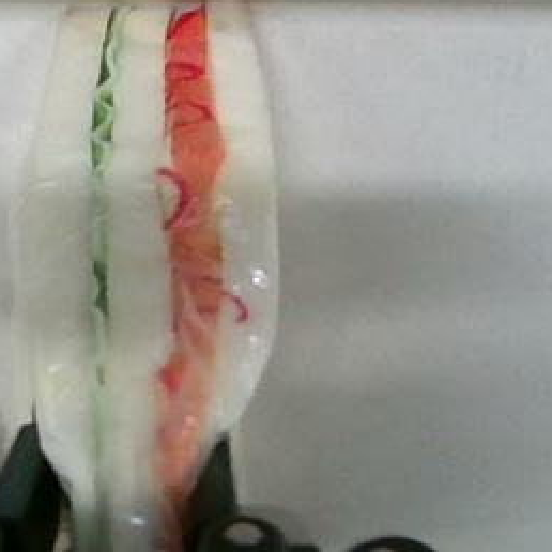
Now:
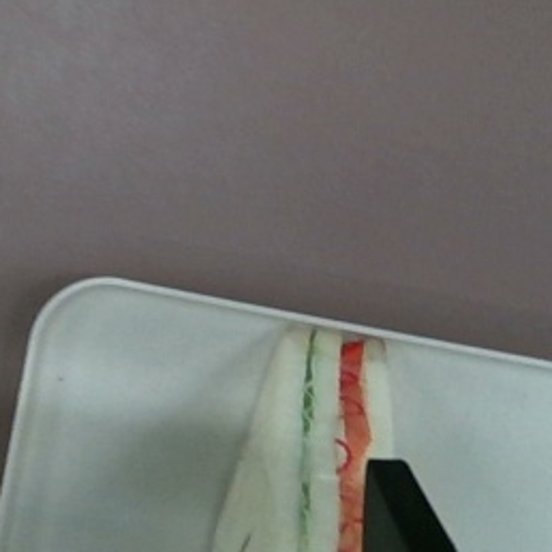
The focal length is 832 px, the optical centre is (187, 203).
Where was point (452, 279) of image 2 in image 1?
out of view
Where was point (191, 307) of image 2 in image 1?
out of view
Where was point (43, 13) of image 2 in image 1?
out of view
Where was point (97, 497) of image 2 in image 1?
out of view
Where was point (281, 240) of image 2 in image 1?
out of view
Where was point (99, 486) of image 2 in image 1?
out of view
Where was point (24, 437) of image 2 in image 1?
out of view
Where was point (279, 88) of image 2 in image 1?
out of view
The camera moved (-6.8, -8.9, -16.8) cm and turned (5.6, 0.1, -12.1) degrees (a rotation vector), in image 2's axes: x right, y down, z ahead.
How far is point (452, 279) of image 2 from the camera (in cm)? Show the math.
Same point in image 1: out of view, so can't triangulate
Depth ≈ 38.6 cm
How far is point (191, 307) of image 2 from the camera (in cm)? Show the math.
Same point in image 1: out of view, so can't triangulate
Depth ≈ 37.8 cm
